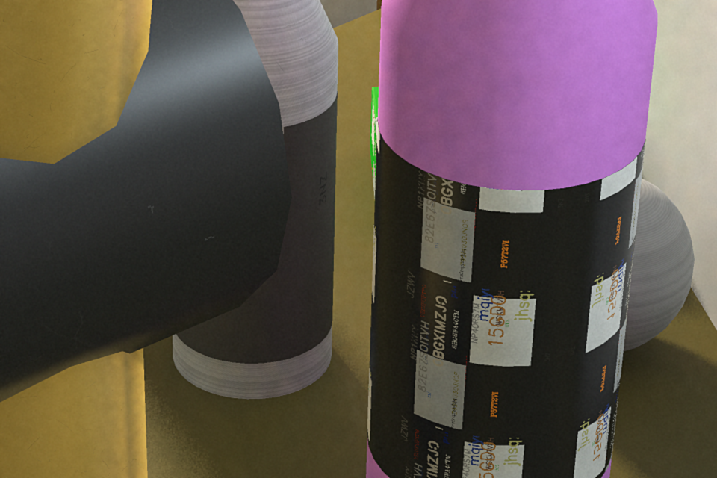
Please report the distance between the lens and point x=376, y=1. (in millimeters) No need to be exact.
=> 2571 mm.
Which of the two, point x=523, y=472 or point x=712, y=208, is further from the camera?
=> Point x=712, y=208.
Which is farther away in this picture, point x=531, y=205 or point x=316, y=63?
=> Point x=316, y=63.
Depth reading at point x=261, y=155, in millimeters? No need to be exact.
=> 491 mm.
